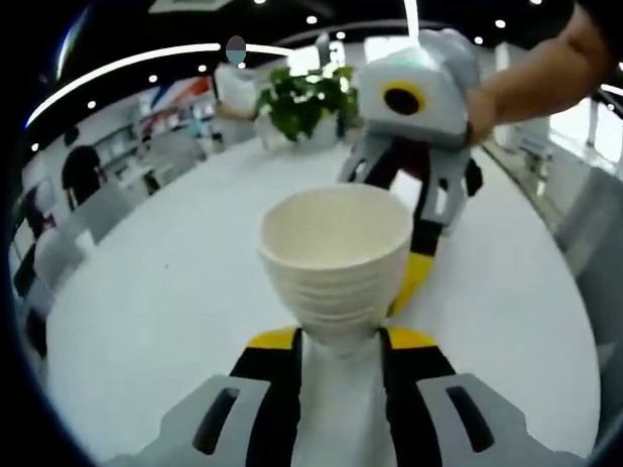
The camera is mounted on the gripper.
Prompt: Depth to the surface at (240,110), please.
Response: 1.101 m

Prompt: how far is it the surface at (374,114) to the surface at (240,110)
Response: 1.274 m

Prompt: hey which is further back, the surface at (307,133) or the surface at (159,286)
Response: the surface at (307,133)

